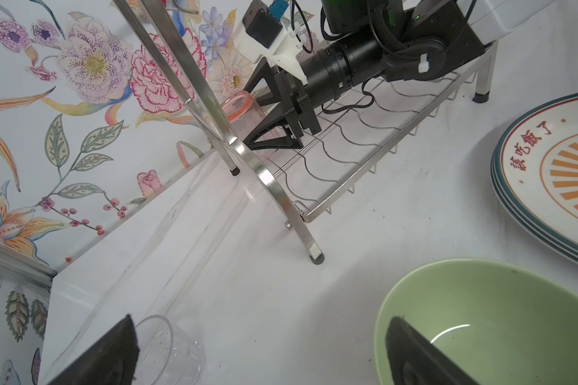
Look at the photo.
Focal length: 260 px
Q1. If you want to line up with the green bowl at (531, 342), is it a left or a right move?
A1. right

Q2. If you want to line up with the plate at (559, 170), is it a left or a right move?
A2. right

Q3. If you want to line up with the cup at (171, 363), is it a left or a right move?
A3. left

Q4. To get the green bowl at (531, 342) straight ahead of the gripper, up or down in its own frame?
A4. down

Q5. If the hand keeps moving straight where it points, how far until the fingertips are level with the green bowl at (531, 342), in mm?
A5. 35

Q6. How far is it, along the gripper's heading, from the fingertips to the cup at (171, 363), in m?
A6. 0.083

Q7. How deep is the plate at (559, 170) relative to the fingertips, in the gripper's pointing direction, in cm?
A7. 16.1

